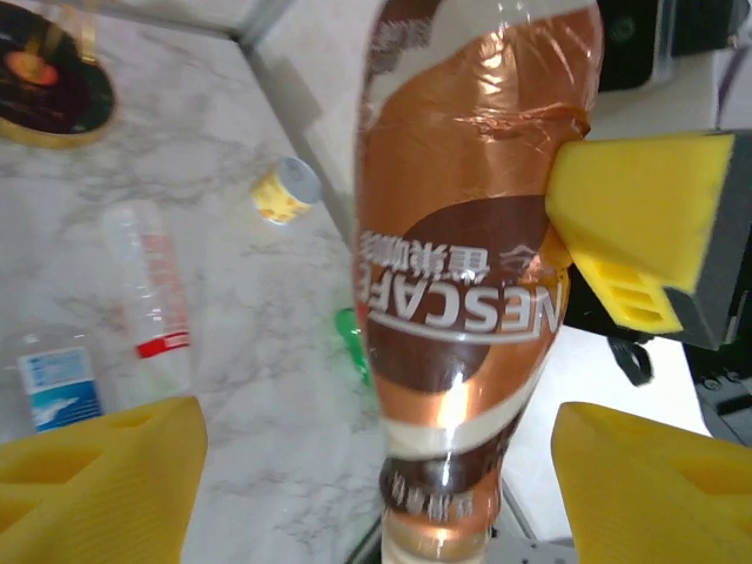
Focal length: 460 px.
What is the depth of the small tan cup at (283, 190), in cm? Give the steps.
Actual size: about 9.2 cm
Edges: (257, 209), (312, 172)
Apparent size = sqrt((312 - 257)^2 + (209 - 172)^2) = 66 px
Depth = focal length * actual size / apparent size = 460 * 9.2 / 66 = 64.1 cm
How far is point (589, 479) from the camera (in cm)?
8.0
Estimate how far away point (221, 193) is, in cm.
58.4
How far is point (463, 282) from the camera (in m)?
0.097
